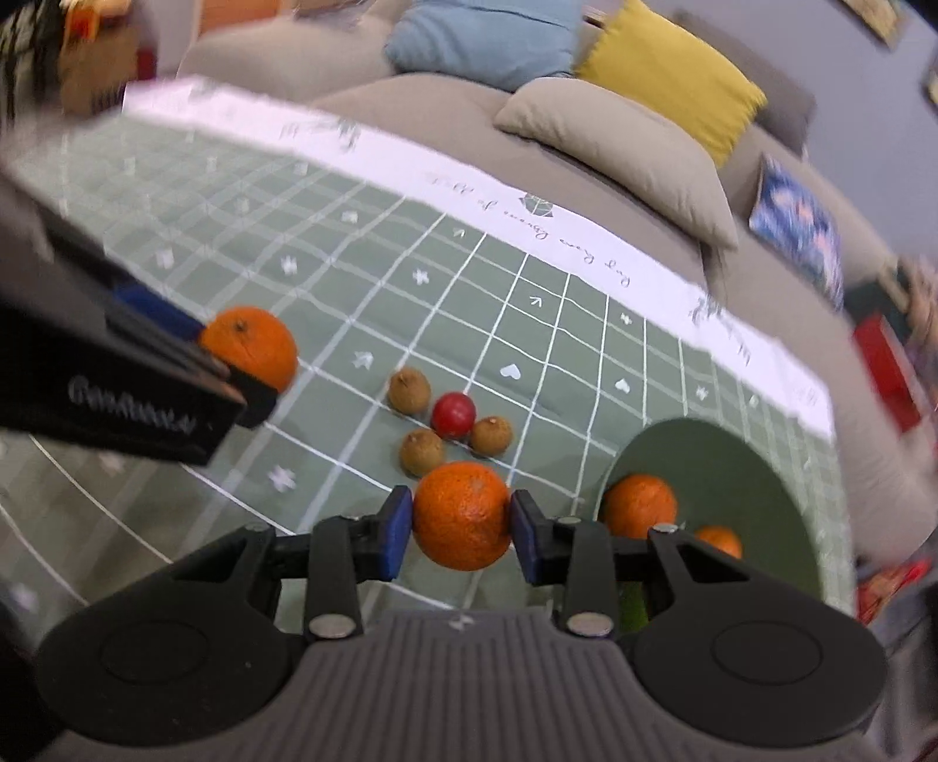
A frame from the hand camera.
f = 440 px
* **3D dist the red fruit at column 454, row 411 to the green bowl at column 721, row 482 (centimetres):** 18.6
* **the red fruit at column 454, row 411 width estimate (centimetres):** 2.6
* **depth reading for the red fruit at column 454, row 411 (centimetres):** 26.3
